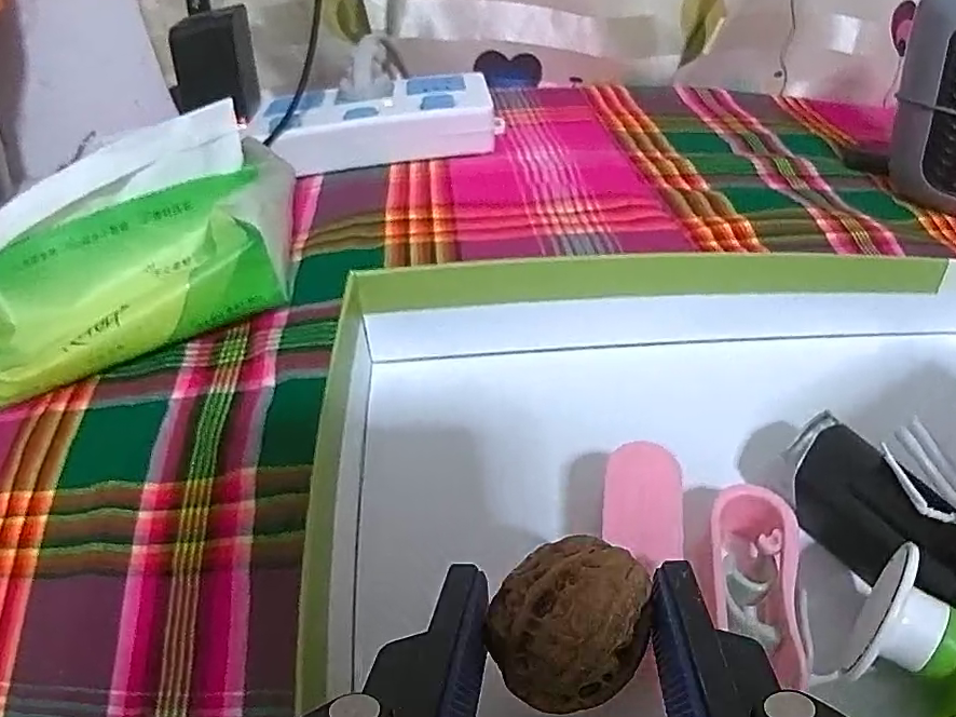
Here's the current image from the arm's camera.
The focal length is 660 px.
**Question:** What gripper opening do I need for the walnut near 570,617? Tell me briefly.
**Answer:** Maybe 27 millimeters.

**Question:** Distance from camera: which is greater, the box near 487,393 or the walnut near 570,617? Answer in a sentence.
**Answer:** The box is farther.

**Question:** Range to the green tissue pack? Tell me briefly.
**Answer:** Around 198 millimeters.

